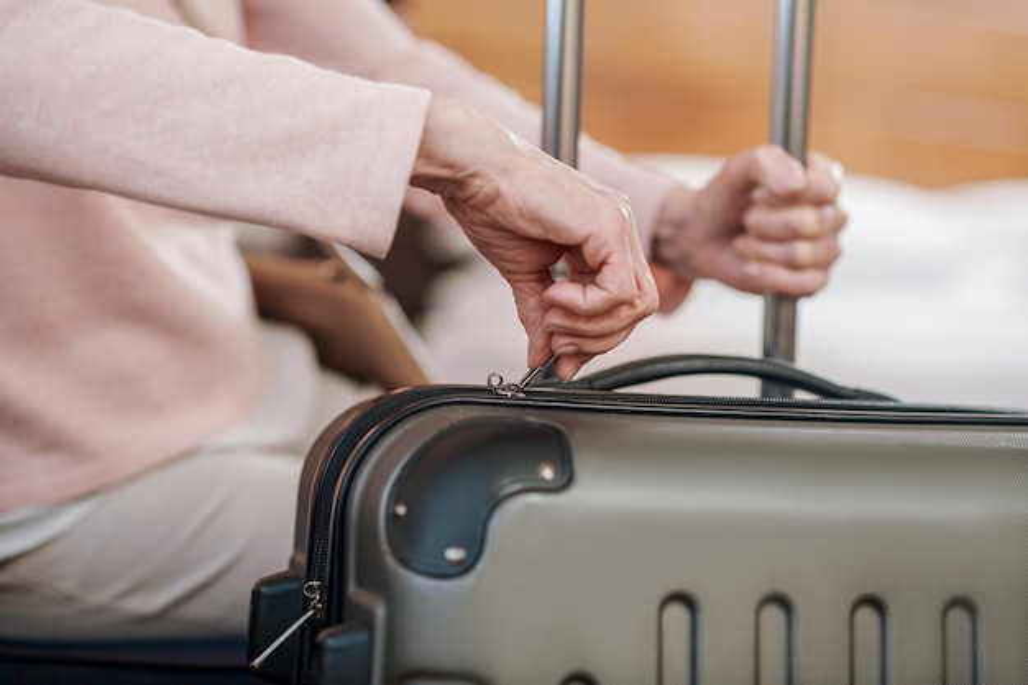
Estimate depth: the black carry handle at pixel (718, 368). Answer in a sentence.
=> The distance between the lens and the black carry handle at pixel (718, 368) is 35.1 inches.
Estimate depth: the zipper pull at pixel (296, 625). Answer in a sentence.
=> The distance between the lens and the zipper pull at pixel (296, 625) is 30.6 inches.
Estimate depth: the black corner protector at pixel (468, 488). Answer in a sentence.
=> The distance between the lens and the black corner protector at pixel (468, 488) is 30.5 inches.
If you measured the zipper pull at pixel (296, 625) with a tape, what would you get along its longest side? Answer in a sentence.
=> The length of the zipper pull at pixel (296, 625) is about 1.8 inches.
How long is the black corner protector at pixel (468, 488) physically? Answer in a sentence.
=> Based on the photo, the length of the black corner protector at pixel (468, 488) is estimated at 3.4 inches.
